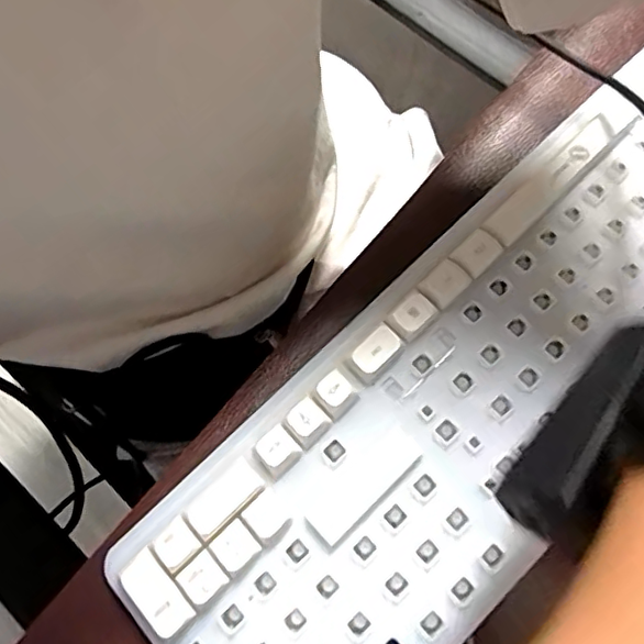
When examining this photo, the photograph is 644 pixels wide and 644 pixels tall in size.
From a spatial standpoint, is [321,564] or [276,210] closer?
[321,564]

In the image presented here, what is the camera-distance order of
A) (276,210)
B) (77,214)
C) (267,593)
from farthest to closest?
(276,210) → (267,593) → (77,214)

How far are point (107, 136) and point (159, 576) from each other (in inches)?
7.37

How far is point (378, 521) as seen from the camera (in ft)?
0.928

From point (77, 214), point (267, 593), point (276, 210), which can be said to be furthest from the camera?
point (276, 210)

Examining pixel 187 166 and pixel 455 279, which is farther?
pixel 455 279

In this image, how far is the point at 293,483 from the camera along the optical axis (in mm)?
286

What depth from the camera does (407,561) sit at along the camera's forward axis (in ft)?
0.915

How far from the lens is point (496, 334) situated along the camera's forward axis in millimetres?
304

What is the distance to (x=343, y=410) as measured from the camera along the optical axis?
11.63 inches

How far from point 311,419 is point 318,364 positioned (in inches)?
1.10

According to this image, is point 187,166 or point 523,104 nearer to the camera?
point 187,166

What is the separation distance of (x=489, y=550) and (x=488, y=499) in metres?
0.021

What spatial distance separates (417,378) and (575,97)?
199 millimetres

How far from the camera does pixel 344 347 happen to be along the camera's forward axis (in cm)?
30.1

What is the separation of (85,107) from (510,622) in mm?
265

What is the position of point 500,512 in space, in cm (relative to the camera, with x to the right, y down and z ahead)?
(7.7, 8.2, 28.2)

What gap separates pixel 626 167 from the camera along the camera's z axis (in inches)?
13.04

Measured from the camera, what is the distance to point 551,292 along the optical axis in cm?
31.0

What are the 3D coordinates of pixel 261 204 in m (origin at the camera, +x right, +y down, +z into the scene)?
(-0.033, -0.064, 0.325)

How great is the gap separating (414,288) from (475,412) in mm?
64

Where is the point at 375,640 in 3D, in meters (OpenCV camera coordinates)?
(0.021, 0.131, 0.270)

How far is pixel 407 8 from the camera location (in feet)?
1.657
